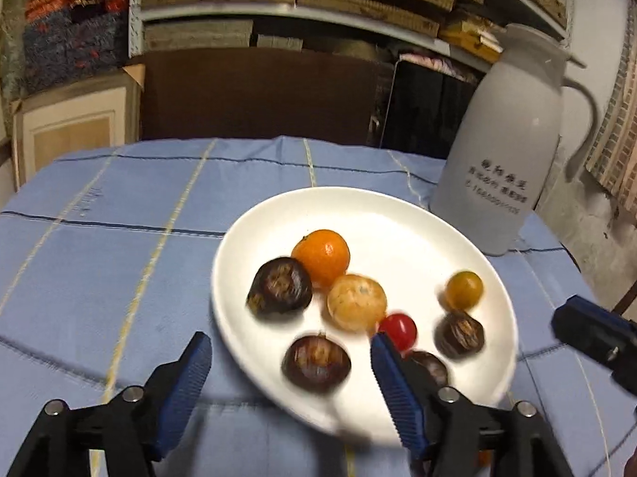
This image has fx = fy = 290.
### What is the camera-frame offset (left/right, up/down, forward/back) of the white plate at (400, 244) relative to the big orange at (322, 250)?
Right by 0.093 m / up by 0.011 m / forward by 0.082 m.

### Is the dark brown fruit at (316, 363) a place that the white plate at (400, 244) reaches by moving closer to the camera or farther from the camera?
Closer.

### Picture-wise, does getting the dark brown fruit at (316, 363) to the big orange at (322, 250) require moving it down or up?
Up.

### Is the big orange at (322, 250) too wide to fit in the gripper, which opens to 0.02 m? (yes/no)
Yes.

